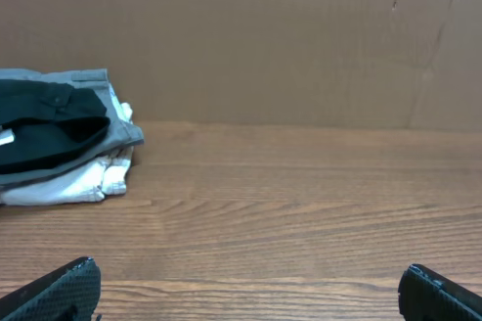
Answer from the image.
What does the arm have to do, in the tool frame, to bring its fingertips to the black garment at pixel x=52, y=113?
left 23.8 cm / down 3.8 cm / forward 29.0 cm

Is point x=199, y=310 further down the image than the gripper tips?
yep

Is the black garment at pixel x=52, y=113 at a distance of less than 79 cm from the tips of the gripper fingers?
yep

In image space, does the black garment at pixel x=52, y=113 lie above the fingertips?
yep

